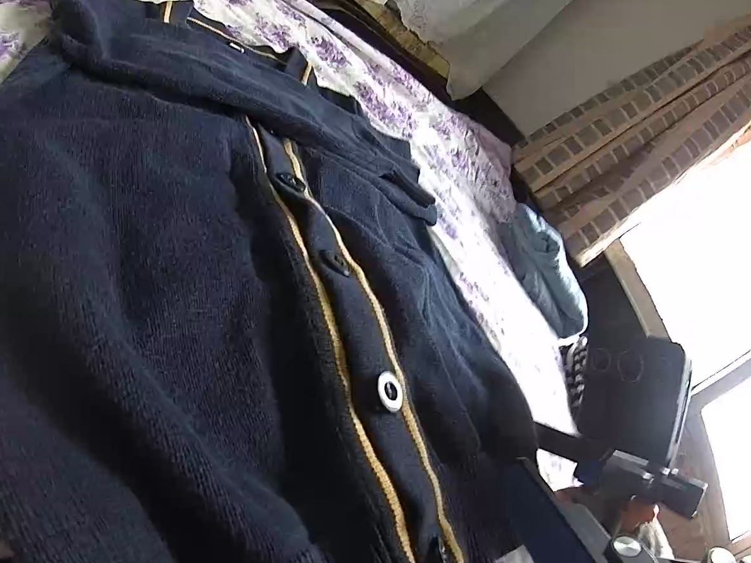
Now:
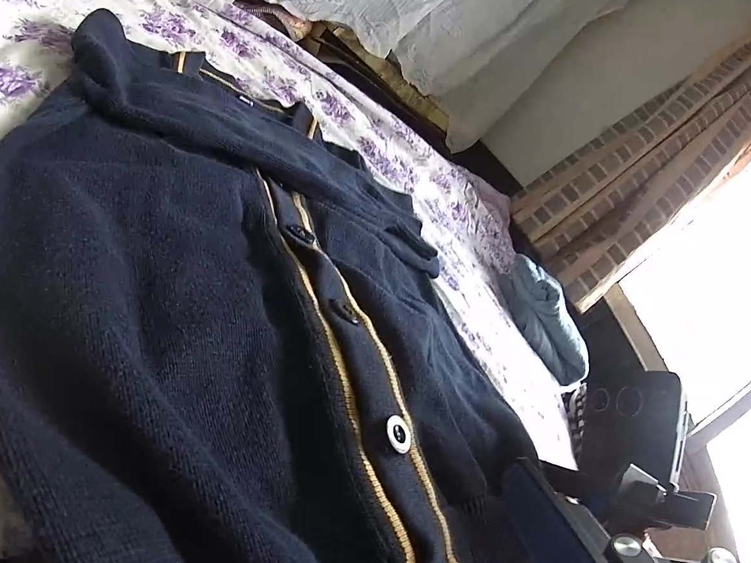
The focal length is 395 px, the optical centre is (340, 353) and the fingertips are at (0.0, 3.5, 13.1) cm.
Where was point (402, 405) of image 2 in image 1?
[394, 360]
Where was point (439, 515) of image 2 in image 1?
[431, 474]
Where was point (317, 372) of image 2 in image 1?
[305, 327]
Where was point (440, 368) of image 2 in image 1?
[435, 320]
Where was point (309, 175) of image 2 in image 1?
[301, 121]
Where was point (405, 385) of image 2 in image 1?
[398, 338]
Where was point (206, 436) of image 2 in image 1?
[191, 399]
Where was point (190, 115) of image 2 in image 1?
[175, 65]
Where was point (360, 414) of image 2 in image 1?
[350, 371]
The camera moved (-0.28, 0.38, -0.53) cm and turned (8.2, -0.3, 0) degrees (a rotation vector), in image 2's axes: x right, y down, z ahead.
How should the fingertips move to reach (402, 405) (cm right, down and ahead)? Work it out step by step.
In image 1: (394, 360)
Lens distortion: small
Corrected for the turn = (394, 360) rotated by (-8.2, 0.3, 0) degrees = (397, 417)
Shift in y = 417 - 405 = 12 px
Pixels from centre = 417 - 353 = 64 px
Depth = (focal length · move down - pixels from centre · move ahead) / shift = (395 · 0.38 - 64 · (-0.53)) / 12 = (150.1 - (-33.92)) / 12 = 184.02 / 12 = 15.3 cm
Right of the camera = (x - centre x) · depth / focal length = (402 - 340) · 15.3 / 395 = 2.4 cm
Down from the camera = (y - centre y) · depth / focal length = (405 - 353) · 15.3 / 395 = 2.0 cm
Offset = (right, down, depth) - fingertips = (2.4, 2.0, 15.3) - (0.0, 3.5, 13.1) = (2.4, -1.5, 2.2) cm
Between the fingers? no
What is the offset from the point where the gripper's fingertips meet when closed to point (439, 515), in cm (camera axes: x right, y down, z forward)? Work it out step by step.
In image 1: (431, 474)
Lens distortion: too large to triangulate
Depth by eye ≈ 14.2 cm
Right of the camera ≈ 3.9 cm
Down from the camera ≈ 6.4 cm
Offset = (right, down, depth) - fingertips = (3.9, 6.4, 14.2) - (0.0, 3.5, 13.1) = (3.9, 2.9, 1.1) cm
Between the fingers? no
